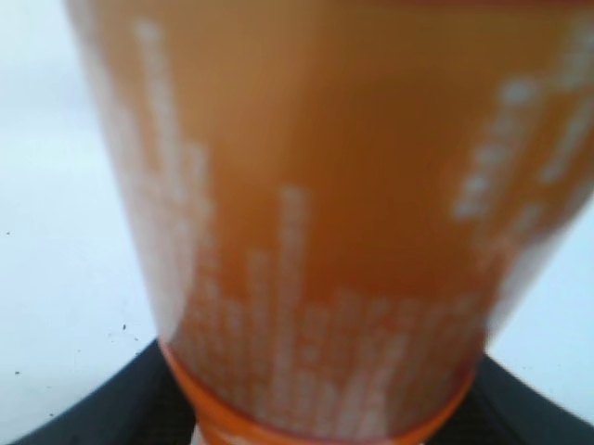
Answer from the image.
what depth is the spot at pixel (94, 198) at
In centimeters, please. Format: JSON
=> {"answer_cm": 23.5}
From this vantage point, how far off is the spot at pixel (58, 363), in centimeters? Format: JSON
=> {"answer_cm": 18.4}
Relative to the camera, is the spot at pixel (71, 319) nearer than the spot at pixel (577, 284)? Format: JSON
=> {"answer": true}
what is distance of the spot at pixel (14, 377) to the camera
In centimeters, please. Format: JSON
=> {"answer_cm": 19.1}
Judge whether the spot at pixel (93, 268) lies more than 9cm away from the camera. Format: JSON
=> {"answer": true}
